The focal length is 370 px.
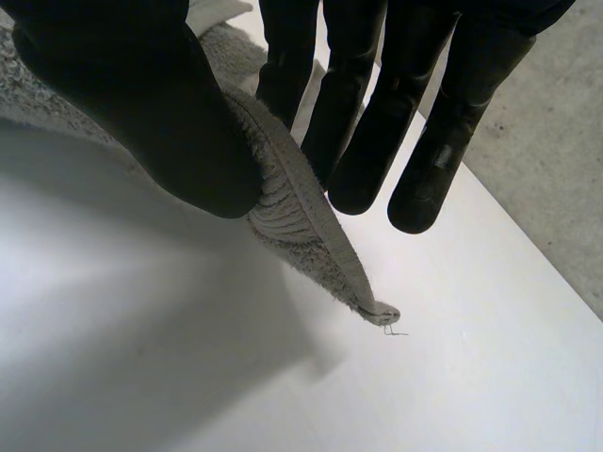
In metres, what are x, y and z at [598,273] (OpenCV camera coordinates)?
(0.445, 0.075, 0.544)

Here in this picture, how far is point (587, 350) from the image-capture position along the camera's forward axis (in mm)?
472

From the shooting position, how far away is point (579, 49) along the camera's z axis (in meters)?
0.51

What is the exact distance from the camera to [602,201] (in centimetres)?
52.5

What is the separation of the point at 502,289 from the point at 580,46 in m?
0.36

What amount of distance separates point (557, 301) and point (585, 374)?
105 mm

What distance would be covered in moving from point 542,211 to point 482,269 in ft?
0.69

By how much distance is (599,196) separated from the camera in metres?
0.53

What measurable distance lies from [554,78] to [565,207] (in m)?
0.19

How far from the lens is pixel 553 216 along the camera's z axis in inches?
22.26

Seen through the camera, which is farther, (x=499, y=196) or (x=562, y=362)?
(x=499, y=196)

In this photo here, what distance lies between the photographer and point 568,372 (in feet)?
1.37

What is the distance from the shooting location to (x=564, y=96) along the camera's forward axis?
1.728 ft

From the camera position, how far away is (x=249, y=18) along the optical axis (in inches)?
17.99

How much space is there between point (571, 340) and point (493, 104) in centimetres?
36.0

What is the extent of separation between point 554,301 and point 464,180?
0.21 m

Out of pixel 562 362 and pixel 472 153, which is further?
pixel 472 153

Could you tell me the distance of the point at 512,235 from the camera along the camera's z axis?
560 millimetres

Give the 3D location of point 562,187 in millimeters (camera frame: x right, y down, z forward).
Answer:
(396, -53, 550)

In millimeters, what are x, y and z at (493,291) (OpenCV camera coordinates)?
(231, 81, 437)
